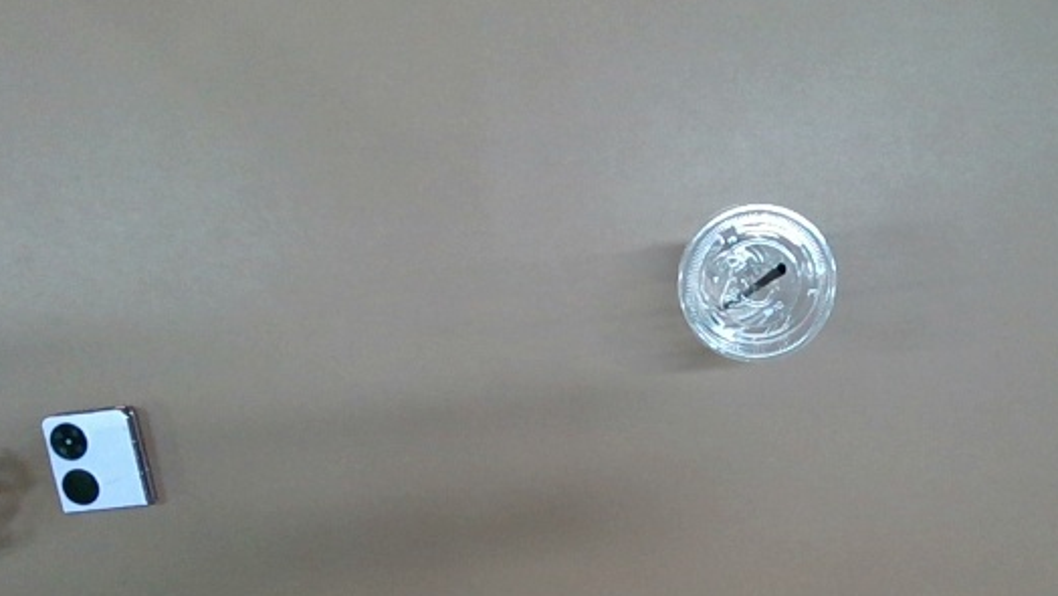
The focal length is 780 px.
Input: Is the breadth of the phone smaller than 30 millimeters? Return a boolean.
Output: False
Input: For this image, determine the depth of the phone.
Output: 649 millimeters
